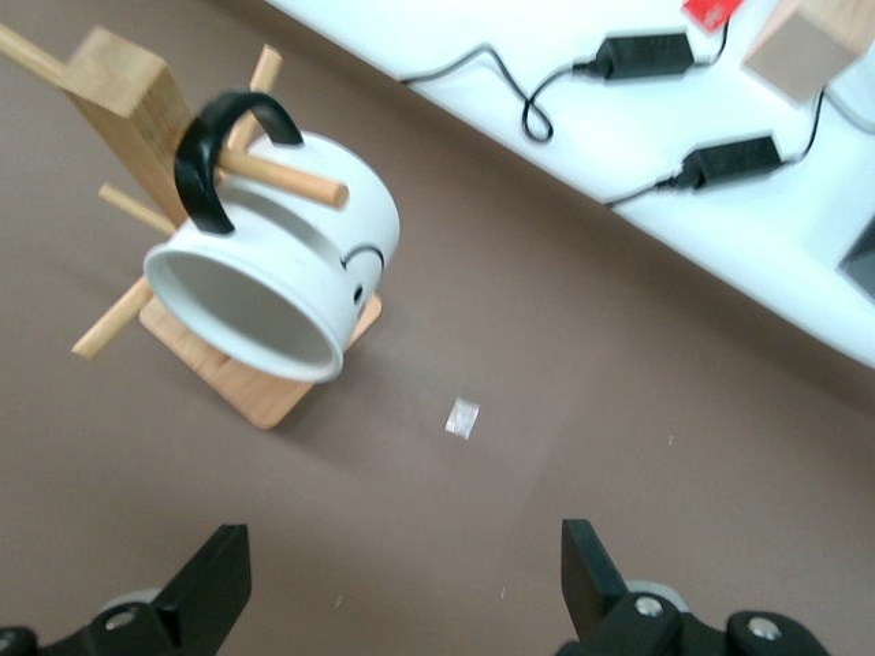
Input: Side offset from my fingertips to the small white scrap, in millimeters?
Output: 32 mm to the right
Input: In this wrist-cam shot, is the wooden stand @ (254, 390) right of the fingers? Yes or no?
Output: no
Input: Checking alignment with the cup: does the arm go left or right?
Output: left
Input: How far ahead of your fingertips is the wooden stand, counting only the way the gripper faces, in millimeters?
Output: 306 mm
